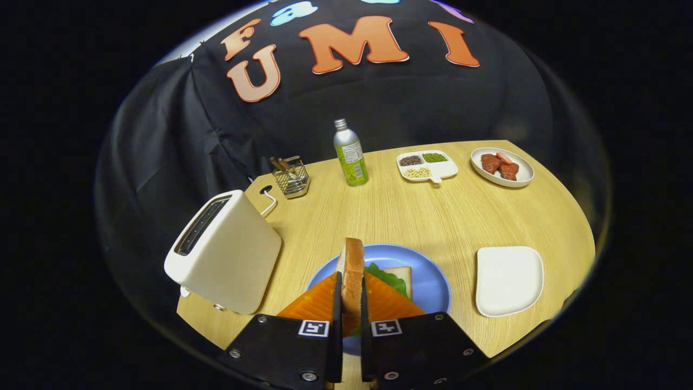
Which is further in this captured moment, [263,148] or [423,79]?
[263,148]

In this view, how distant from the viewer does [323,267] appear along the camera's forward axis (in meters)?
0.250

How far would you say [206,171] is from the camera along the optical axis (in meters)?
0.698

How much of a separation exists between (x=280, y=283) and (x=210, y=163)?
869 mm

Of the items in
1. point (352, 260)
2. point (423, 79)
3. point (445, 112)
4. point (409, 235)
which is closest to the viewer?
point (352, 260)

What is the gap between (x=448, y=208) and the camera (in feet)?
1.090

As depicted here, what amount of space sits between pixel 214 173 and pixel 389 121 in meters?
0.920

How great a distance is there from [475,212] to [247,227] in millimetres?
431

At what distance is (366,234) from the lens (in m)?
0.334

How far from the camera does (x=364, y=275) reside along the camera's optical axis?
0.434ft

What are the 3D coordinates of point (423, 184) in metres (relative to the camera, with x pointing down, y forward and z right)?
(-0.051, 0.419, 0.181)

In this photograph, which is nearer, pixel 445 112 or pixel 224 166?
pixel 445 112

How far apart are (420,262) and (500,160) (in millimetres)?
426

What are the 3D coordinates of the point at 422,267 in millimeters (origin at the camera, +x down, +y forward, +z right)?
(112, 234, 105)

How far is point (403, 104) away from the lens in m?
0.549

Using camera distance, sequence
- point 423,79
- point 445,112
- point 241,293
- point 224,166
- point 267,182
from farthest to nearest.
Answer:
point 224,166 > point 267,182 > point 445,112 > point 423,79 > point 241,293

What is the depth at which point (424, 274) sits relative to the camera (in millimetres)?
226

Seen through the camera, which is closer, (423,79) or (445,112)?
(423,79)

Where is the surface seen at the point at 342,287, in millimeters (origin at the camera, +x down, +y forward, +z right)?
(69, 111, -6)

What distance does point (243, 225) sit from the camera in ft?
0.801

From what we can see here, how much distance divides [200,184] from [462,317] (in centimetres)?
111.4

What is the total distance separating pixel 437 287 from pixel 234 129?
1116 millimetres

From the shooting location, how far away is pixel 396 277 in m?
0.222
